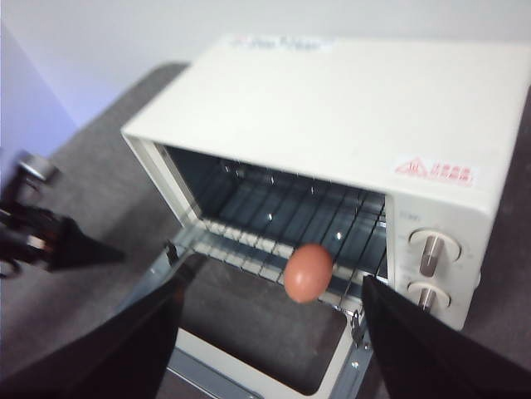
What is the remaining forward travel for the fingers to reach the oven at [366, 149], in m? 0.188 m
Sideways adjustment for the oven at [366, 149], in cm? right by 7.5 cm
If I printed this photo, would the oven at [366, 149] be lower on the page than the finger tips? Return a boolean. false
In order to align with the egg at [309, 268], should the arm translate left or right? right
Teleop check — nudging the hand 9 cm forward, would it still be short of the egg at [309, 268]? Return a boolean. true
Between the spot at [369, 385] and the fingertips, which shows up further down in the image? the spot at [369, 385]
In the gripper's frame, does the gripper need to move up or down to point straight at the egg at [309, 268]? down
